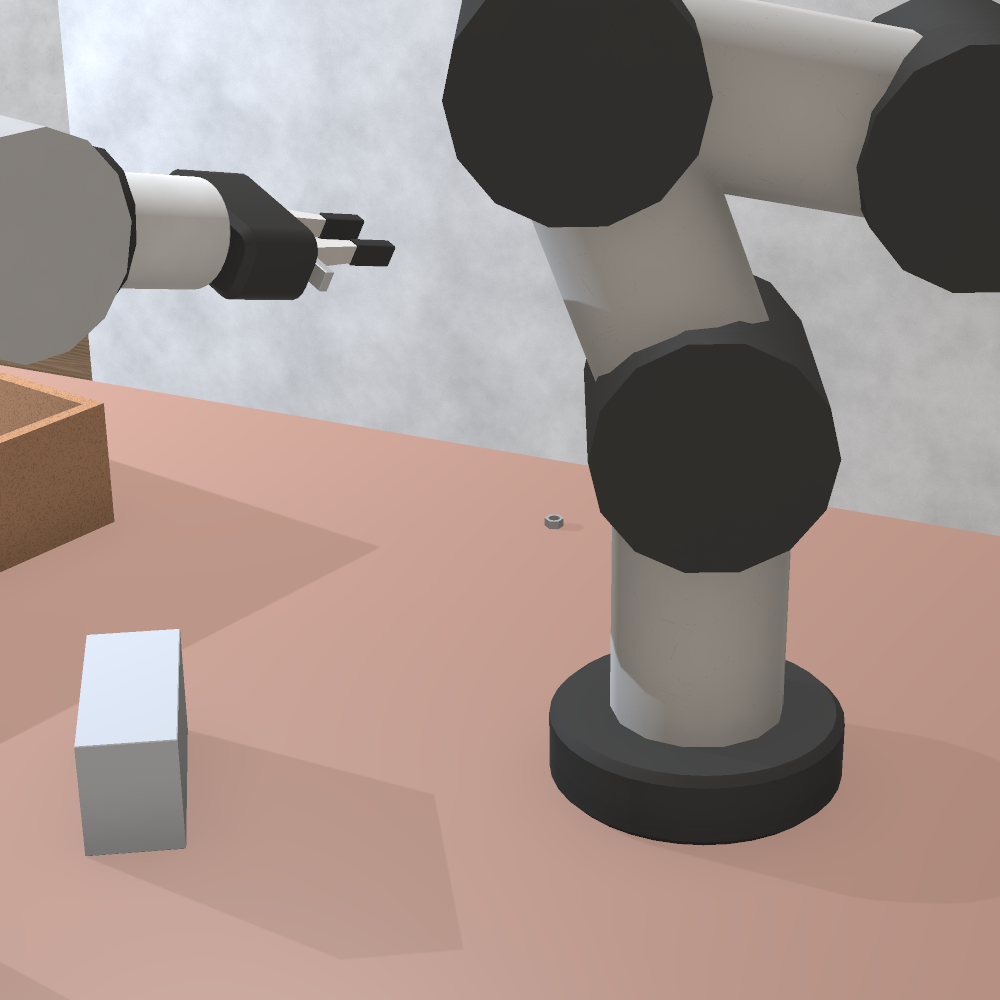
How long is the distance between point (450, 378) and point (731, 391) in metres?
0.918

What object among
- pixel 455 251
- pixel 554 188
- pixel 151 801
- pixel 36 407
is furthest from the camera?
pixel 455 251

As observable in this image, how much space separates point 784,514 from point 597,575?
317 millimetres

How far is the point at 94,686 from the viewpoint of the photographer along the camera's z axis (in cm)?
96.1

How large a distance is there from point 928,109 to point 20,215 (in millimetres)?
395

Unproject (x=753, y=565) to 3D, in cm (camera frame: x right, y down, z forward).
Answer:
(10.6, 2.7, 89.1)

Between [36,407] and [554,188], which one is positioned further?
[36,407]

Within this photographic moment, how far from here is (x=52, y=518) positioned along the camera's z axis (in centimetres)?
122.4

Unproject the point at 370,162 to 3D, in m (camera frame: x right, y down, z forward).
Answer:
(-0.104, -0.272, 1.725)

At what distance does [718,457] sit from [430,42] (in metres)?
0.871

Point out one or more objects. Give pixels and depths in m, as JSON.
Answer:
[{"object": "block", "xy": [132, 743], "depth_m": 0.914}]

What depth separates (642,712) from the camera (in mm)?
950

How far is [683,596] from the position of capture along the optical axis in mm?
917

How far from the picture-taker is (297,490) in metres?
1.305

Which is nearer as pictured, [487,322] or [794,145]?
[794,145]

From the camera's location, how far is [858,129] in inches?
33.55

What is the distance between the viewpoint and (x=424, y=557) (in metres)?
1.214

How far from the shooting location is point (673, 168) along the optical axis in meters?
0.825
